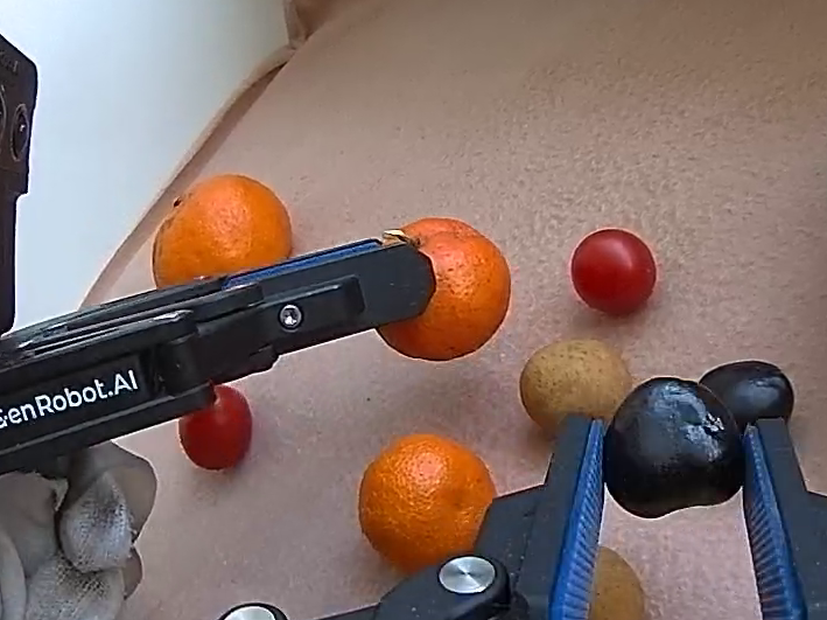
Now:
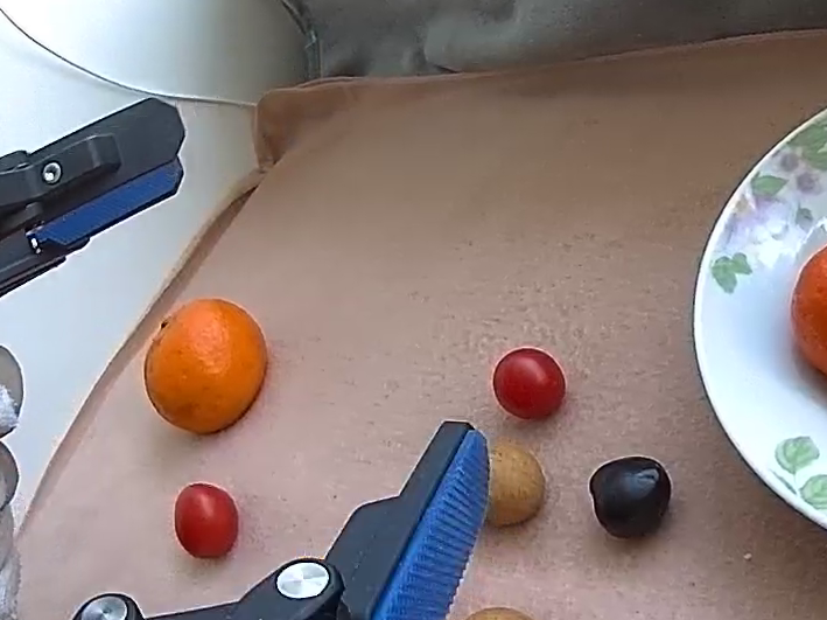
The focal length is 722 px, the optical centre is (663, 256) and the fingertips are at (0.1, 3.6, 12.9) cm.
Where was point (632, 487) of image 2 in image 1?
[754, 397]
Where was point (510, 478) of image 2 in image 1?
[596, 382]
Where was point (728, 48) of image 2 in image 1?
out of view
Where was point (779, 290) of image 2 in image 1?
out of view
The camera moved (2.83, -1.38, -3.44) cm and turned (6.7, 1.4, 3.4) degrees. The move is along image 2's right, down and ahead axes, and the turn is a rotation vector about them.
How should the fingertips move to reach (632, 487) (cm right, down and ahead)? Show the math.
Match in image 1: (754, 397)
Lens distortion: small
Without the rotation = (754, 397) rotated by (-6.7, -1.4, -3.4) degrees = (750, 481)
Disparity in x = 750 - 632 = 118 px
Pixels from centre = 750 - 663 = 87 px
Depth = (focal length * move right - pixels from centre * move ahead) / disparity = (722 * 2.83 - 87 * (-3.44)) / 118 = (2043.26 - (-299.28)) / 118 = 2342.54 / 118 = 19.9 cm
Right of the camera: about -0.9 cm
Down from the camera: about 6.6 cm
From the fingertips = (right, down, depth) - fingertips = (-0.9, 6.6, 19.9) - (0.1, 3.6, 12.9) = (-1.0, 3.0, 7.0) cm
Between the fingers? no
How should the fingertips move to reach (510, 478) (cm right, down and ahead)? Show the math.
Match in image 1: (596, 382)
Lens distortion: too large to triangulate
Estimated depth: about 20.8 cm
Right of the camera: about -4.7 cm
Down from the camera: about 6.7 cm
From the fingertips = (right, down, depth) - fingertips = (-4.7, 6.7, 20.8) - (0.1, 3.6, 12.9) = (-4.8, 3.1, 7.9) cm
Between the fingers? no
